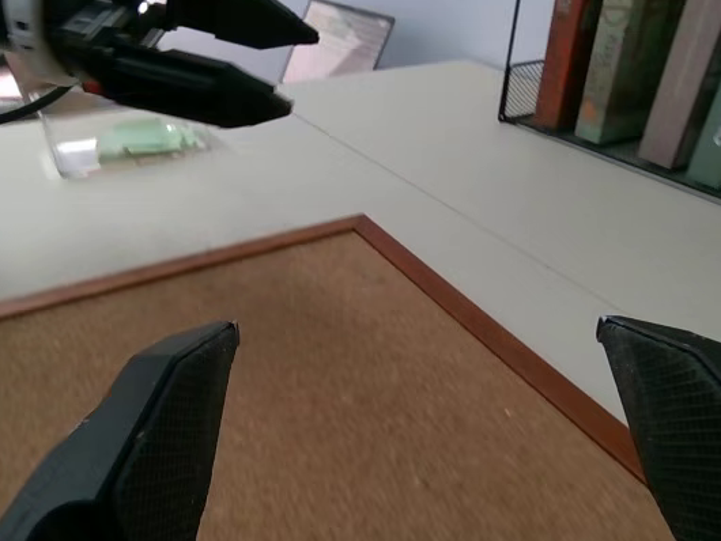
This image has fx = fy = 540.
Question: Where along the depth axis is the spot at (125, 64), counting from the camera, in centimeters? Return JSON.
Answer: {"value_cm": 23}

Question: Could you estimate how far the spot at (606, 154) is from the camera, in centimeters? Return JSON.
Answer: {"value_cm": 60}

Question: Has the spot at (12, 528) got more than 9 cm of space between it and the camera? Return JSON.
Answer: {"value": false}

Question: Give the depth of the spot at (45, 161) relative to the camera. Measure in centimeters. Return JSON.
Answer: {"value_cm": 57}

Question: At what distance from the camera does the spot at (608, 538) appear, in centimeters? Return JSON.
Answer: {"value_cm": 19}

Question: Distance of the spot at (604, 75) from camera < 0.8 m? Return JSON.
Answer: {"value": true}

